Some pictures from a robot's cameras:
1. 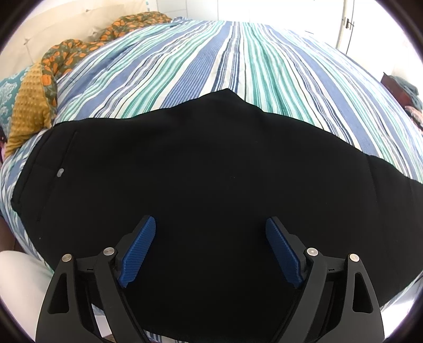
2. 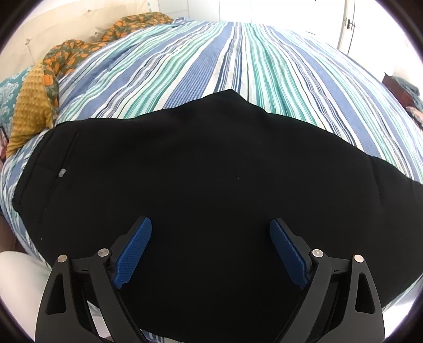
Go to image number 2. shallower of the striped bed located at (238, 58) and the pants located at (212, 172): The pants.
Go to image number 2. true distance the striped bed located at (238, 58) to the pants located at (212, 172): 0.341 m.
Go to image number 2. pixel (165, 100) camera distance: 0.223 m.
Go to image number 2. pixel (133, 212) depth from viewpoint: 0.121 m.
